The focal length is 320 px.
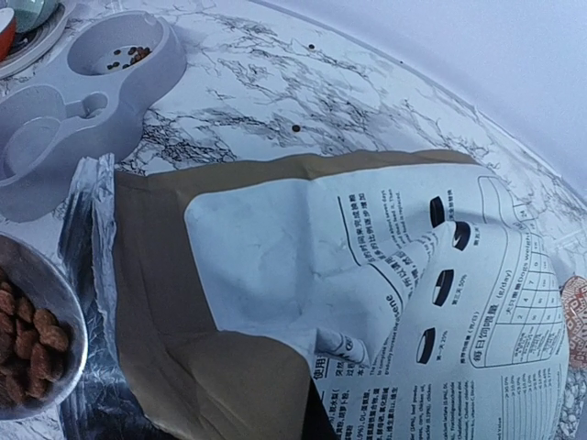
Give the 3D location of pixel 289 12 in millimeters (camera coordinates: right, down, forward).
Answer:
(6, -334, 442)

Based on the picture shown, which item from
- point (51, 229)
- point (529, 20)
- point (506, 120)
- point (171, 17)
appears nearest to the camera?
point (51, 229)

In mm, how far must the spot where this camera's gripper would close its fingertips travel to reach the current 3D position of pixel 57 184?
290

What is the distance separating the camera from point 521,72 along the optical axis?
352mm

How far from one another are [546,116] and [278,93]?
0.44 meters

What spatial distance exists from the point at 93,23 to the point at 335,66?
333 millimetres

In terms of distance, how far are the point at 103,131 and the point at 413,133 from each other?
1.169ft

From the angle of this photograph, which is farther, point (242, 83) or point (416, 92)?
point (416, 92)

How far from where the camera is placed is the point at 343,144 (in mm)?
346

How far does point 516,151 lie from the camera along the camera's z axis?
0.41 metres

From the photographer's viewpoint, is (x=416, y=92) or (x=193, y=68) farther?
(x=416, y=92)

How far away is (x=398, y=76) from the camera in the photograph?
0.41m

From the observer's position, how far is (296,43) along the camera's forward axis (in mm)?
403

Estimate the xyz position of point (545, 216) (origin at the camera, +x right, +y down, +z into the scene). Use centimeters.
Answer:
(39.7, -0.1, 37.2)

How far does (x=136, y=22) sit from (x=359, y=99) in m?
0.31

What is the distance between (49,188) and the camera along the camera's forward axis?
24.9 cm

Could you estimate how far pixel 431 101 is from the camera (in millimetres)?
407

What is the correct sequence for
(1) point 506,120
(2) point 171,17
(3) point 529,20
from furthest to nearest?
(1) point 506,120 → (2) point 171,17 → (3) point 529,20

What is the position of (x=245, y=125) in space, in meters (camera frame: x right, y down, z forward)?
(-0.044, -0.101, 0.334)

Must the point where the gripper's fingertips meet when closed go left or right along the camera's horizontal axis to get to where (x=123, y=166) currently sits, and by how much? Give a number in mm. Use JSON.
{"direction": "left", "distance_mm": 168}

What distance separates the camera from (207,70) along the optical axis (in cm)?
35.9

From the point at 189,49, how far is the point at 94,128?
191 millimetres

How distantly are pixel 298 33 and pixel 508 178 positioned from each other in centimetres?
37.6

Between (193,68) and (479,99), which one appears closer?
(193,68)

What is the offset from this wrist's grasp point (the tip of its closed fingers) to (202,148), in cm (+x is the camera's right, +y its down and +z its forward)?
(-8.8, -12.3, 22.2)

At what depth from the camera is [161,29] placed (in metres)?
0.32
